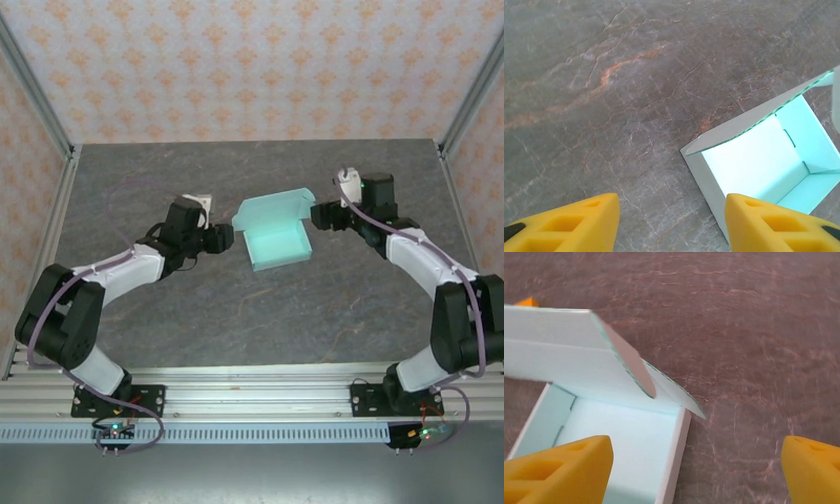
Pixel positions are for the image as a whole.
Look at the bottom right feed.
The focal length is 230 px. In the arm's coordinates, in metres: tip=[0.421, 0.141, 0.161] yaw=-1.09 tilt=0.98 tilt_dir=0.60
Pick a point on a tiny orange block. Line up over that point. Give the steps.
Tiny orange block: pixel (527, 301)
Where the gripper would land: (724, 472)
Offset right in the picture ≈ -0.293 m
Offset up in the picture ≈ 0.242 m
Picture right, in the arm's axes = (cos(yaw), sin(yaw)) = (cos(-1.09), sin(-1.09)) = (0.462, -0.887)
Picture up, in the arm's axes = (-sin(yaw), cos(yaw)) = (0.887, 0.462)
Move = offset right × picture right + offset up × picture up = -0.293 × (0.462, -0.887) + 0.242 × (0.887, 0.462) = (0.079, 0.372) m
Goal = tip + move = (0.421, 0.141) + (0.079, 0.372) = (0.500, 0.513) m
Length of the move = √(0.079² + 0.372²) = 0.380 m
Lined up before the move (within 0.02 m)? 0.380 ≥ 0.02, so no
